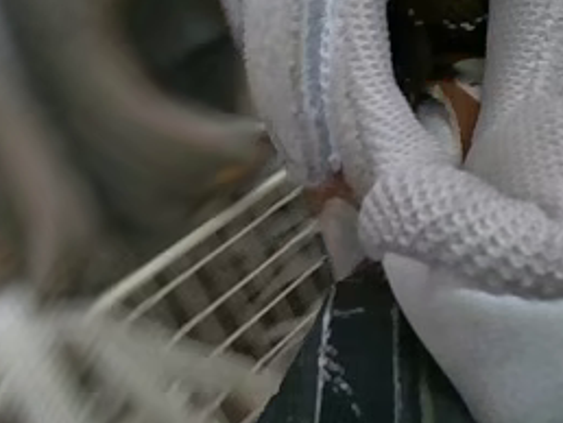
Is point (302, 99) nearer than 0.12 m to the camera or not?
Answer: Yes.
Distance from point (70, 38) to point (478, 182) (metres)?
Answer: 0.19 m.
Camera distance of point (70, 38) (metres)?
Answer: 0.24 m.
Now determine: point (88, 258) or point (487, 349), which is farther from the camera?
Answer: Point (88, 258).
